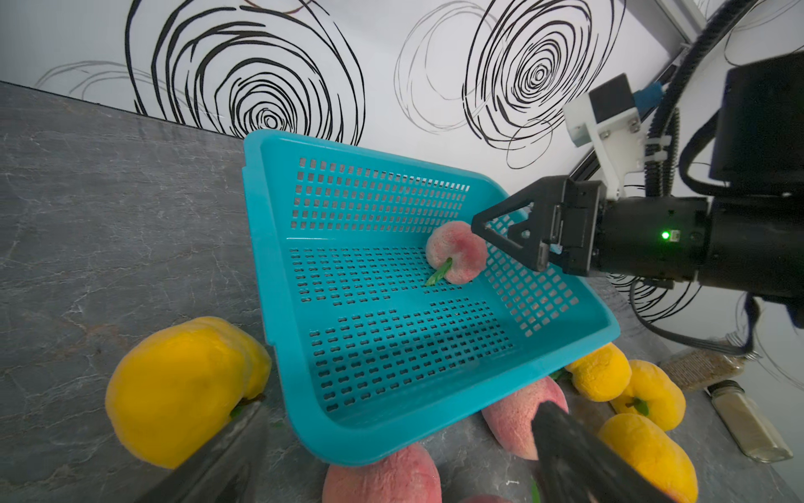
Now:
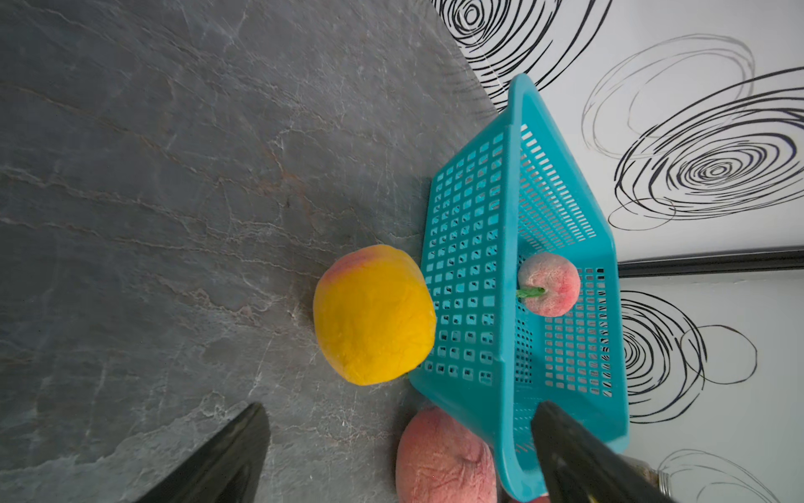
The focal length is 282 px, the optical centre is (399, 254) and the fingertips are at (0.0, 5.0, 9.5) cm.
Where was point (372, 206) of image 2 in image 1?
[211, 301]
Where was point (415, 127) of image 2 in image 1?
[243, 220]
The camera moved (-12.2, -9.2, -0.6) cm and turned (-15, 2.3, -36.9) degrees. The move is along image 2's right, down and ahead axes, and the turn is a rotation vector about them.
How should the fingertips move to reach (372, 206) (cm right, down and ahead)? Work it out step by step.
Match in image 1: (211, 301)
Lens distortion: small
Without the rotation = (211, 301) rotated by (15, -2.3, 36.9) degrees = (220, 96)
Disparity in x = 220 − 372 = -152 px
Pixels from centre = 220 − 399 = -179 px
Depth = (focal length × move right − pixels from centre × move ahead) / disparity = (282 × (-12.2) − (-179) × (-0.6)) / (-152) = (-3440.4 − 107.4) / (-152) = -3547.8 / (-152) = 23.3 cm
Right of the camera ≈ -2.2 cm
Down from the camera ≈ -3.7 cm
From the fingertips = (right, down, depth) − fingertips = (-2.2, -3.7, 23.3) − (0.0, 5.0, 9.5) = (-2.2, -8.7, 13.8) cm
Between the fingers? no
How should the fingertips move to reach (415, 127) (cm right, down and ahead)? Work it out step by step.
Match in image 1: (243, 220)
Lens distortion: small
Without the rotation = (243, 220) rotated by (15, -2.3, 36.9) degrees = (294, 37)
Disparity in x = 294 − 415 = -121 px
Pixels from centre = 294 − 399 = -105 px
Depth = (focal length × move right − pixels from centre × move ahead) / disparity = (282 × (-12.2) − (-105) × (-0.6)) / (-121) = (-3440.4 − 63) / (-121) = -3503.4 / (-121) = 29.0 cm
Right of the camera ≈ 1.7 cm
Down from the camera ≈ -12.2 cm
From the fingertips = (right, down, depth) − fingertips = (1.7, -12.2, 29.0) − (0.0, 5.0, 9.5) = (1.7, -17.2, 19.5) cm
Between the fingers? no
